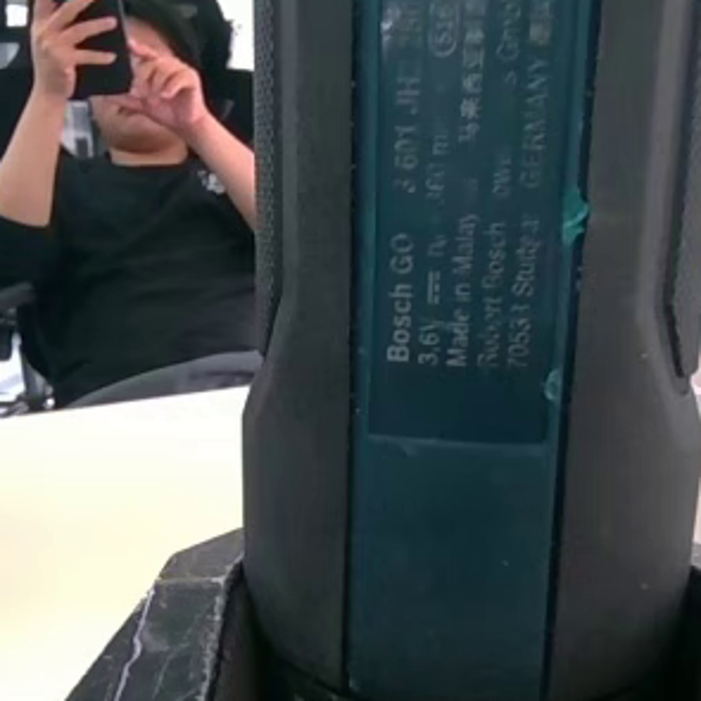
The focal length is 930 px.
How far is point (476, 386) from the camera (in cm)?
6.4
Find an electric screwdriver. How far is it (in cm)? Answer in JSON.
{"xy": [495, 65], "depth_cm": 6.0}
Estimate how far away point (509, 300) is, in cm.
6.2
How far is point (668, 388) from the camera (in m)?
0.066
